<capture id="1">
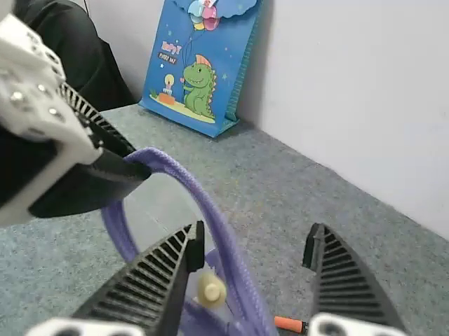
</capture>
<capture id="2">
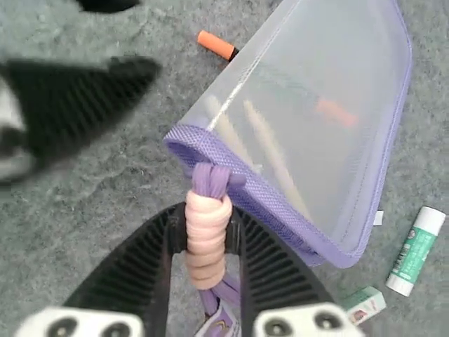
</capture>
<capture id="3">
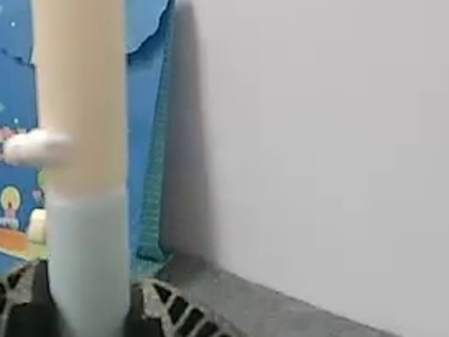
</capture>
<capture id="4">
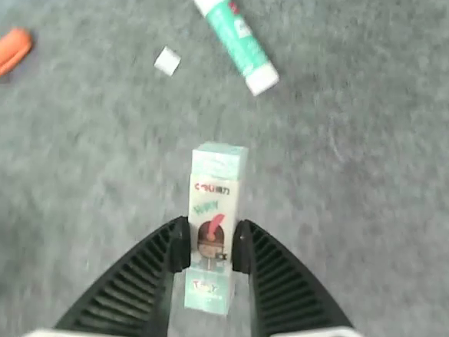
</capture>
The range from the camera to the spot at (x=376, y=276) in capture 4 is 26 cm.
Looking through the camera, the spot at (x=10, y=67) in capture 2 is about 22 cm away.
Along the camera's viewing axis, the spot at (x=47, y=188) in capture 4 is 26 cm out.
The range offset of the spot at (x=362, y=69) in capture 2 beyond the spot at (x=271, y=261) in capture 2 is 18 cm.
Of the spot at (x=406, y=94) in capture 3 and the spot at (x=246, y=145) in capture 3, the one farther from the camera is the spot at (x=246, y=145) in capture 3.
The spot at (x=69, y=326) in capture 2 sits 7 cm from the camera.
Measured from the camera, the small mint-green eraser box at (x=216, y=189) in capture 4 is 12 cm away.
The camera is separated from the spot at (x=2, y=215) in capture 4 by 26 cm.
